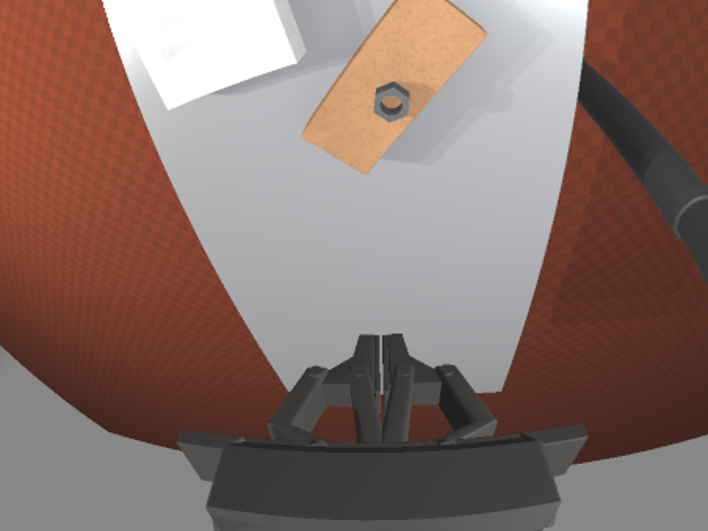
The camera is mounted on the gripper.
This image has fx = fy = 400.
Depth of the nut seen at (387,110) from the viewer? Answer in inches.
Answer: Approx. 14.2 in.
Tell me whether the spot at (685,138) is closer to the camera than the spot at (307,96). Write 1 for yes and 0 for no.
Answer: 0
Report the point-to-point distance between the nut seen at (387,110) and the box seen at (401,58). Answer in inches.
Answer: Approx. 2.1 in.
What depth would a depth sensor at the camera report for the box seen at (401,58)? Answer in inches.
Answer: Approx. 12.9 in.
Can you see whether the spot at (655,323) or the spot at (243,367) is farther from the camera?
Answer: The spot at (243,367).
i need the depth for the spot at (162,345)
Answer in inches.
Answer: Approx. 90.0 in.
What's the distance from my viewpoint to the spot at (486,321)? Answer in inches.
Answer: Approx. 26.3 in.
